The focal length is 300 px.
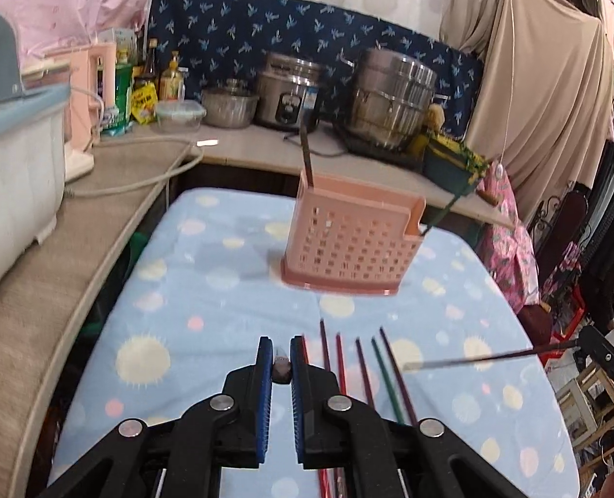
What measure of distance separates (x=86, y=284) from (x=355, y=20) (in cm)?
125.1

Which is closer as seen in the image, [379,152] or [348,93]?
[379,152]

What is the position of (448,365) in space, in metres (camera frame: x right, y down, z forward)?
(0.198, 0.156, 0.355)

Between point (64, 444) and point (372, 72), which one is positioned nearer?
point (64, 444)

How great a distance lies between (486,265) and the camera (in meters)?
0.998

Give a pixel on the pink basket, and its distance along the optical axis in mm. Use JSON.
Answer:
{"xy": [352, 243], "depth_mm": 381}

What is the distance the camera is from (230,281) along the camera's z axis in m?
0.393

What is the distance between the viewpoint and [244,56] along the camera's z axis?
1.001 meters

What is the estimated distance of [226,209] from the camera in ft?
1.777

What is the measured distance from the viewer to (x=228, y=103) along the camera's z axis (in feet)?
2.636

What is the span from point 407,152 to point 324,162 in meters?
0.372

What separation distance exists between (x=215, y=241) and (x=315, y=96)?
2.262 ft

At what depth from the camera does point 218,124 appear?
2.760 ft

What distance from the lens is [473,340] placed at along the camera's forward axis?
0.403m

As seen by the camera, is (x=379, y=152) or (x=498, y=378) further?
(x=379, y=152)

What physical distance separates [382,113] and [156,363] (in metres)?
0.889

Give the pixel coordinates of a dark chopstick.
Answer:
(281, 370)

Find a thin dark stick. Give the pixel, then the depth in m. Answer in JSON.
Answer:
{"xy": [489, 358], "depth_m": 0.379}

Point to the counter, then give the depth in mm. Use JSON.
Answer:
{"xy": [104, 223], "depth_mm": 328}

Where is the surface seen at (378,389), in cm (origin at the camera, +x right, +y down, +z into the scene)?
(8.4, 15.8, 30.6)

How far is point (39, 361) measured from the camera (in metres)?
0.162
